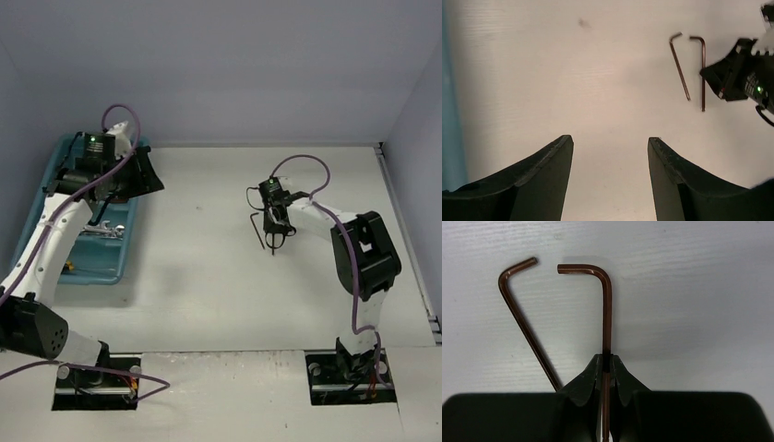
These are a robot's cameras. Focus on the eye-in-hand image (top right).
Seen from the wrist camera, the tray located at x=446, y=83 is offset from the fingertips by 160 millimeters left.
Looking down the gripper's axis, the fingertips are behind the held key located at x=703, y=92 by 264 millimeters.
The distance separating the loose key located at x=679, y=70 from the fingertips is 351 millimeters.
